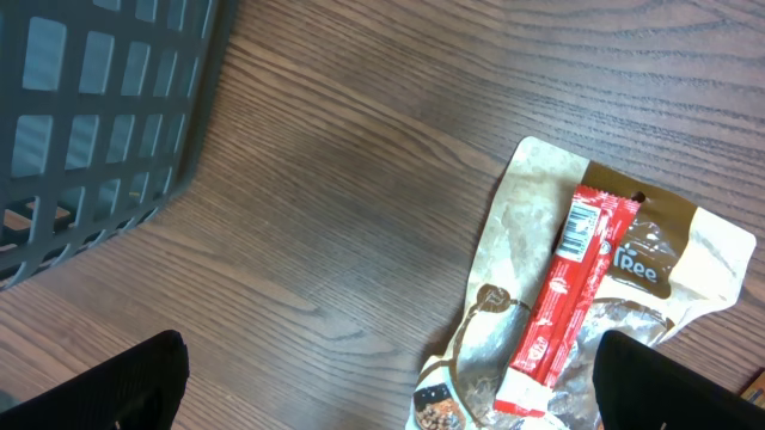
Suppose I mirror this picture across its vertical axis. Would the snack bag near (673, 278) then appear on the left or right? Left.
If the robot shifts sideways to the camera's left, does it go toward or away from the red stick pack near (601, 214)? Away from.
Would taping a card over the left half of the image leave the red stick pack near (601, 214) mostly uncovered? Yes.
The snack bag near (673, 278) would vanish from the frame earliest under a pan in which direction, left or right? Left.
